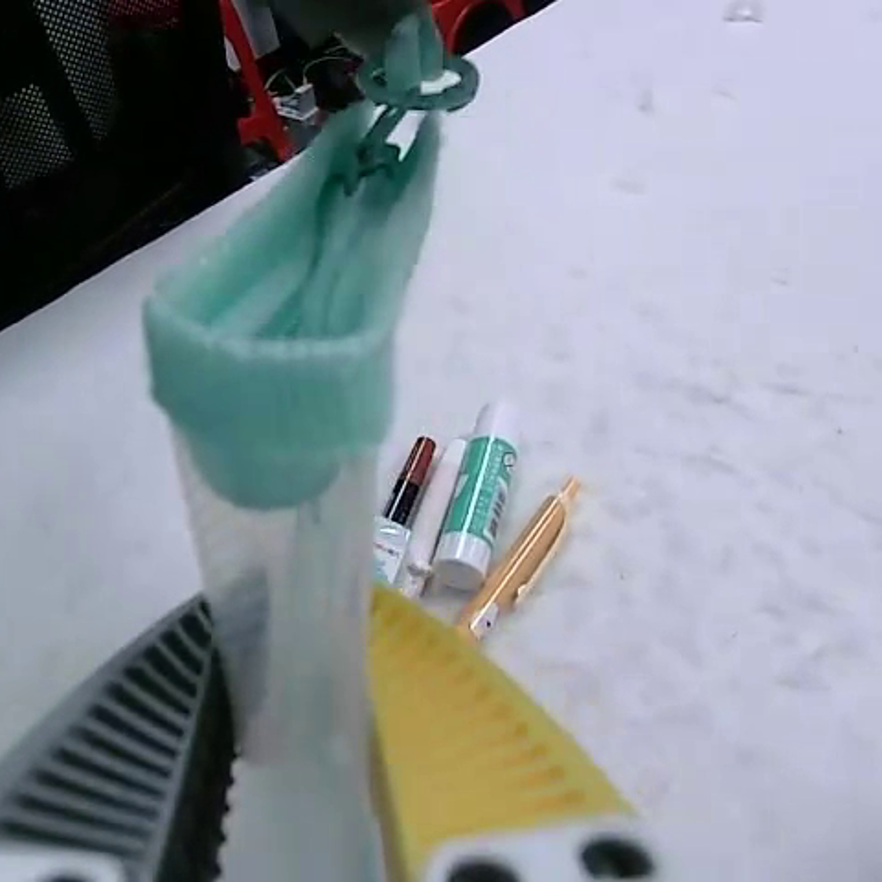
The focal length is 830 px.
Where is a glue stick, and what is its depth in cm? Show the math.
Position in the image: (489, 458)
Edges: (457, 489), (506, 503)
Size in the image = sqrt((506 - 457)^2 + (503 - 489)^2) = 51 px
Actual size ≈ 2.0 cm
Depth = focal length * actual size / size in the image = 830 * 2.0 / 51 = 32.5 cm
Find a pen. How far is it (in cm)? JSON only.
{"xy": [509, 579], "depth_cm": 30.2}
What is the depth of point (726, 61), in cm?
52.8
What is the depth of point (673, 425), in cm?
33.8
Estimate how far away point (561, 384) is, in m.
0.366
